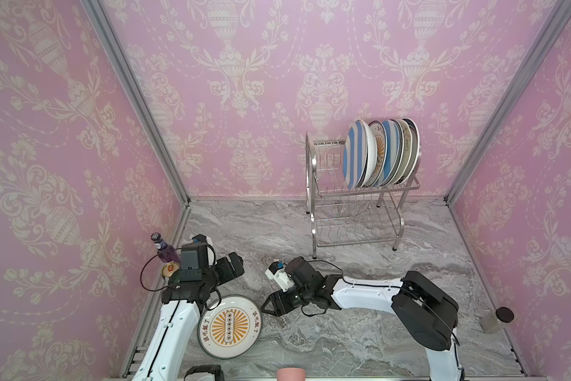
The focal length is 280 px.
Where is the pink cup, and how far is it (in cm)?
(291, 380), 72.7 cm
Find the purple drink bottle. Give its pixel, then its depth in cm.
(166, 252), 89.5 cm
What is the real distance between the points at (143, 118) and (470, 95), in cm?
109.7
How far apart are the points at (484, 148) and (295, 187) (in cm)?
74.3
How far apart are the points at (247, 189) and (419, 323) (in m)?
0.939
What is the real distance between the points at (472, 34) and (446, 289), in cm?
77.9
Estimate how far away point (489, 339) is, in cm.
85.2
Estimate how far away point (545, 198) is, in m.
0.792
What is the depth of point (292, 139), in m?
1.041
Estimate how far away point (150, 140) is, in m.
1.002
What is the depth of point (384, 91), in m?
0.902
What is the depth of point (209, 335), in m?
0.856
